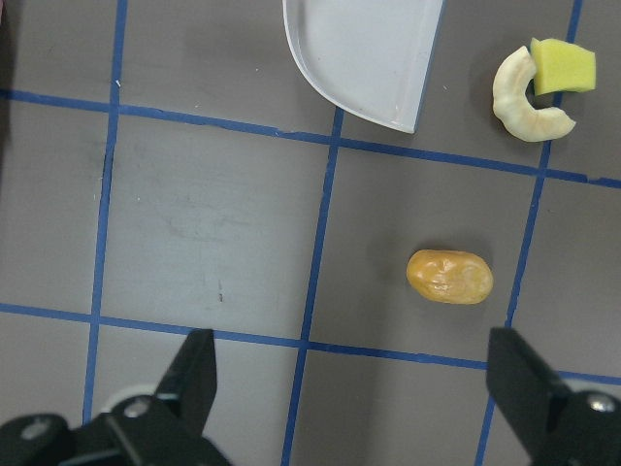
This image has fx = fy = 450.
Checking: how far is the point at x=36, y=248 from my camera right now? approximately 49.9 cm
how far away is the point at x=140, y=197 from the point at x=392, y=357 approximately 34.1 cm
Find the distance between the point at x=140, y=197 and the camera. approximately 49.6 cm
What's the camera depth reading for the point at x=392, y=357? approximately 53.7 cm
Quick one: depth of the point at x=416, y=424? approximately 55.0 cm
